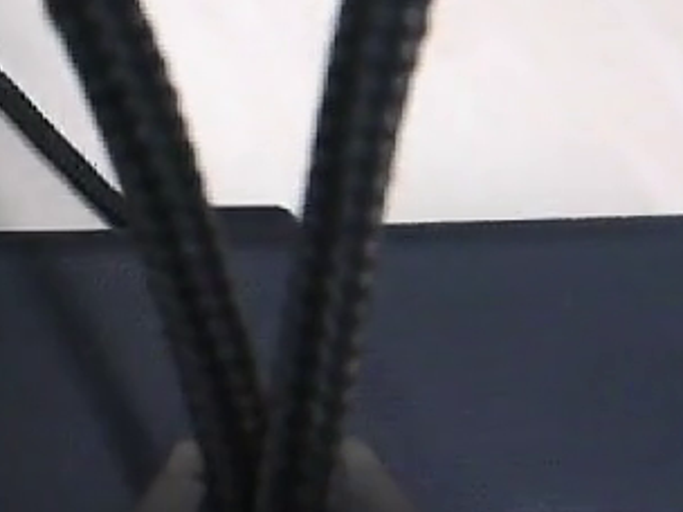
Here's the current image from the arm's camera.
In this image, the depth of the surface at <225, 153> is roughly 11 inches.
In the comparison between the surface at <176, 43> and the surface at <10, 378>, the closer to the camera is the surface at <10, 378>.
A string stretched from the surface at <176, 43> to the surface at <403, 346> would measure 6 inches.
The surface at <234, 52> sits 12 inches from the camera.
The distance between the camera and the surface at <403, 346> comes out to 7 inches.
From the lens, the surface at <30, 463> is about 7 inches away.
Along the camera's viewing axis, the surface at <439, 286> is 7 inches out.
